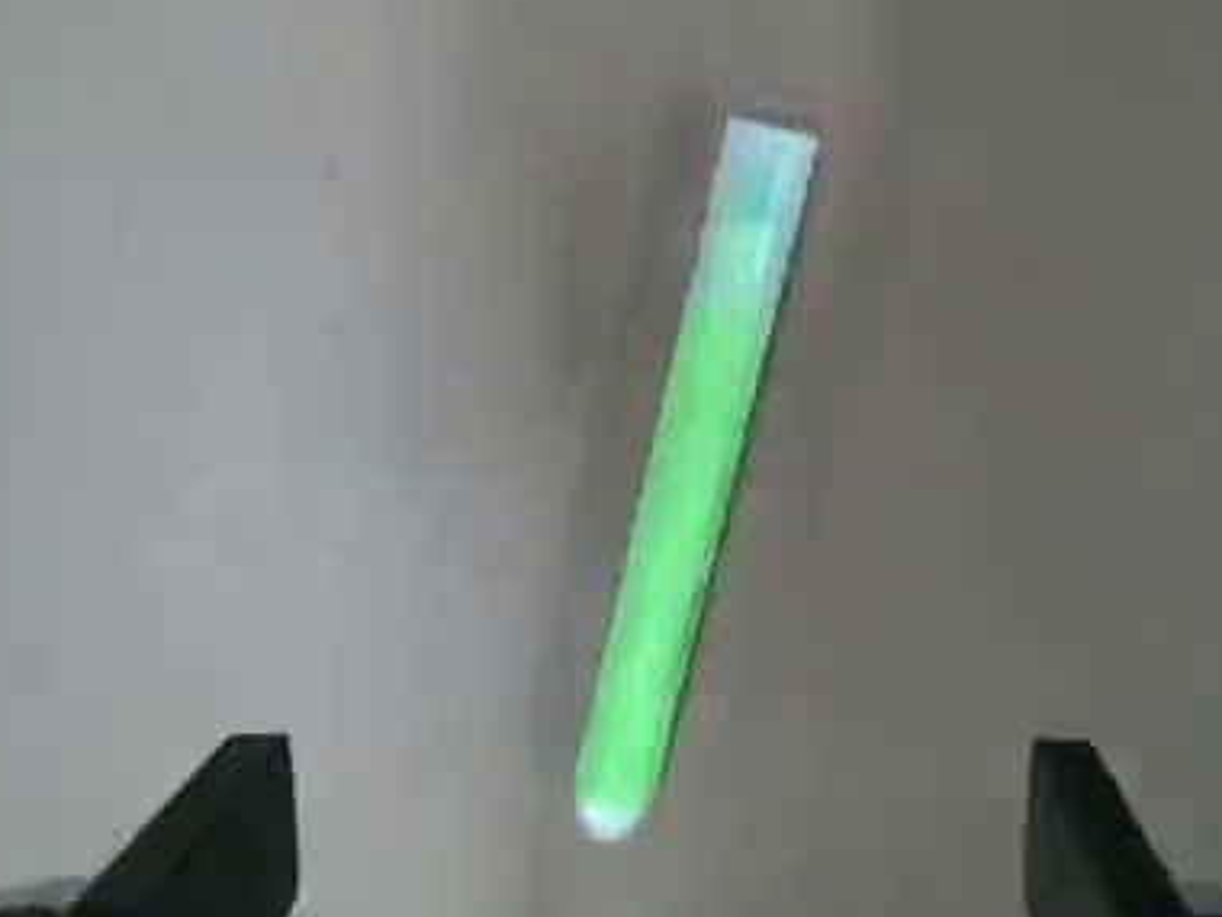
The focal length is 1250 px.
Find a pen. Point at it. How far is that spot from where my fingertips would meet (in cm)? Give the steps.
Where the fingertips would meet: at (669, 757), depth ≈ 15.6 cm
Pen: at (686, 477), depth ≈ 21.6 cm
Forward = object depth - fingertip depth = 21.6 - 15.6 = 6.0 cm
Right of the fingertips ≈ 0.0 cm
Down from the fingertips ≈ -2.9 cm
Straight-line distance = √(forward² + right² + down²) = √(6.0² + 0.0² + (-2.9)²) = 6.7 cm
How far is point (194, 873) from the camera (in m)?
0.115
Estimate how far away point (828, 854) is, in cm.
24.1
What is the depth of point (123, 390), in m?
0.221
